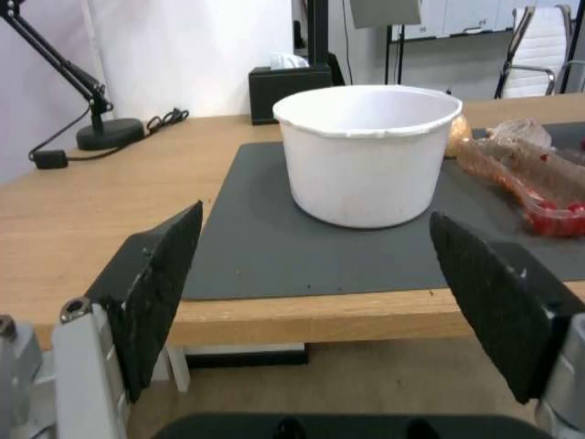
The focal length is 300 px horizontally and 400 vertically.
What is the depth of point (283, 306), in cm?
25.8
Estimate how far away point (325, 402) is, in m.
1.165
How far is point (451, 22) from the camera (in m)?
2.645
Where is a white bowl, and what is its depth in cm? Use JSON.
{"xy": [364, 145], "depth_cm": 28.6}
